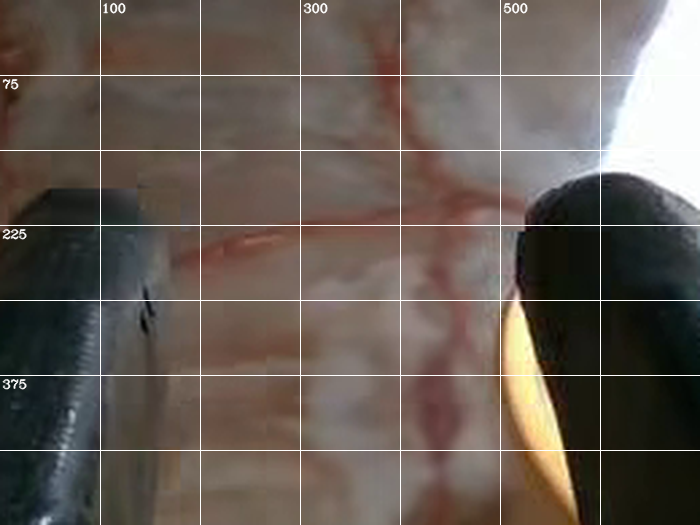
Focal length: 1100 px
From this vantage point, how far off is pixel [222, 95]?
0.424 m
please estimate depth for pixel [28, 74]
0.422 m
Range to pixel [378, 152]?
0.410 m
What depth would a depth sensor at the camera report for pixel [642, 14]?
0.495 m
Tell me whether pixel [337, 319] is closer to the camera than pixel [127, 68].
yes
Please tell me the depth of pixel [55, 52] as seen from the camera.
0.434 m
